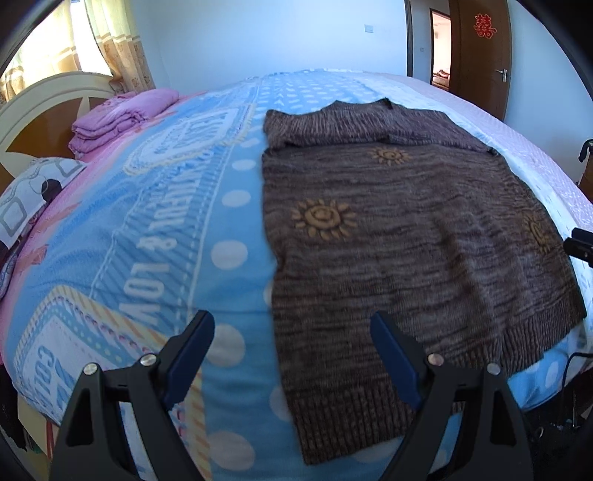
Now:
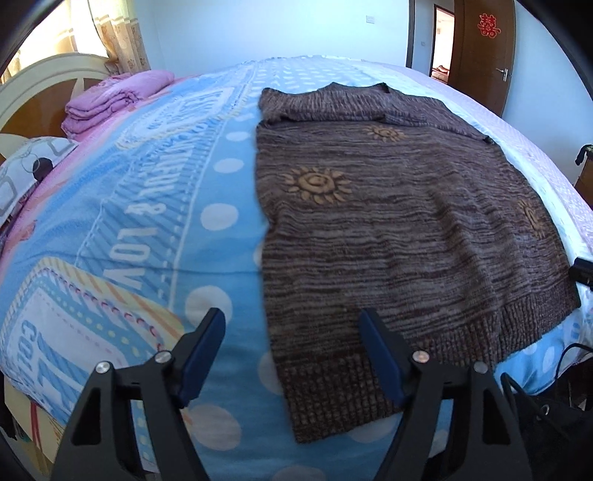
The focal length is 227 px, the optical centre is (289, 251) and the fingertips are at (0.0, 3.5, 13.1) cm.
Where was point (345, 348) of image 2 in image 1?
[349, 382]
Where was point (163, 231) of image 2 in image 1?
[175, 268]
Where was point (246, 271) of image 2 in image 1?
[257, 311]
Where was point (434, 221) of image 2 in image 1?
[438, 251]
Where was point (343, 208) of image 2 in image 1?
[349, 244]
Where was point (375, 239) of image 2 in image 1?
[380, 274]
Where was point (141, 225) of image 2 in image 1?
[153, 260]
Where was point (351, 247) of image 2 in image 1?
[356, 284]
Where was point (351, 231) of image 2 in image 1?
[356, 267]
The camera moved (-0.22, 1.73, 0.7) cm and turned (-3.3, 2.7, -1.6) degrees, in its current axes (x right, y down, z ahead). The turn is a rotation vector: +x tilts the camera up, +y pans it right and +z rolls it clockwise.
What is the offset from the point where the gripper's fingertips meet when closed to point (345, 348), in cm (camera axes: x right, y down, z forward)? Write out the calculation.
In image 1: (349, 382)
Lens distortion: too large to triangulate
Estimated depth: about 10.9 cm
Right of the camera: about 2.9 cm
Down from the camera: about 5.1 cm
Offset = (right, down, depth) - fingertips = (2.9, 5.1, 10.9) - (0.0, 3.5, 13.1) = (2.9, 1.6, -2.2) cm
Between the fingers? maybe
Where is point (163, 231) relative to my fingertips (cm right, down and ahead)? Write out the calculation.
In image 1: (175, 268)
Lens distortion: too large to triangulate
Estimated depth: about 16.0 cm
Right of the camera: about -10.0 cm
Down from the camera: about -1.6 cm
Offset = (right, down, depth) - fingertips = (-10.0, -1.6, 16.0) - (0.0, 3.5, 13.1) = (-10.0, -5.1, 2.9) cm
Between the fingers? no
